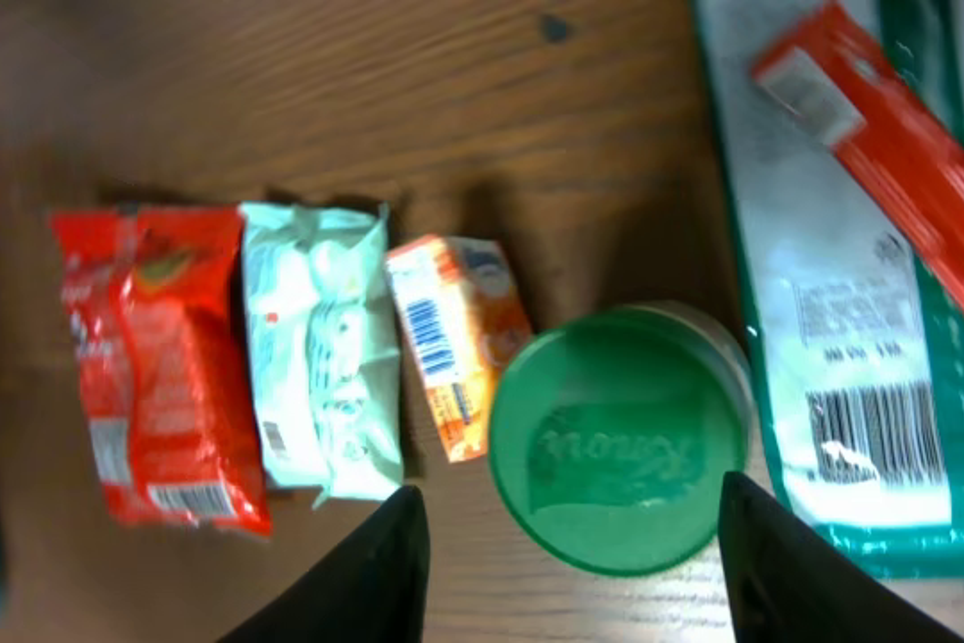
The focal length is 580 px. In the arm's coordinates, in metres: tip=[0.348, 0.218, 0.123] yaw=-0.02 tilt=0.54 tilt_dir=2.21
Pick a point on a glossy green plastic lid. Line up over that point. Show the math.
Glossy green plastic lid: at (620, 422)
Spot straight below the gripper: (628, 459)
Offset right in the image ~ -0.002 m
Offset up in the image ~ 0.009 m
Image right, in the arm's axes = (cos(yaw), sin(yaw)) = (cos(-0.02), sin(-0.02)) = (1.000, -0.020)
Image up, in the arm's axes = (-sin(yaw), cos(yaw)) = (0.020, 1.000)
Move = offset right * image right + offset up * image up = -0.002 * (1.000, -0.020) + 0.009 * (0.020, 1.000) = (-0.002, 0.009) m
Goal = tip + move = (0.348, 0.218) + (-0.002, 0.009) = (0.346, 0.227) m
Length of the move = sqrt((-0.002)**2 + 0.009**2) = 0.009 m
Lined up to begin with (within 0.02 m)? 0.009 < 0.02, so yes
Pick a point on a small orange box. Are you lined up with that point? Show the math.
Small orange box: at (452, 283)
Spot straight below the gripper: (628, 459)
Offset right in the image ~ -0.066 m
Offset up in the image ~ 0.045 m
Image right, in the arm's axes = (cos(yaw), sin(yaw)) = (cos(-0.02), sin(-0.02)) = (1.000, -0.020)
Image up, in the arm's axes = (-sin(yaw), cos(yaw)) = (0.020, 1.000)
Move = offset right * image right + offset up * image up = -0.066 * (1.000, -0.020) + 0.045 * (0.020, 1.000) = (-0.065, 0.046) m
Goal = tip + move = (0.348, 0.218) + (-0.065, 0.046) = (0.283, 0.264) m
Length of the move = sqrt((-0.065)**2 + 0.046**2) = 0.080 m
Lined up (within 0.02 m)? 0.080 >= 0.02, so no
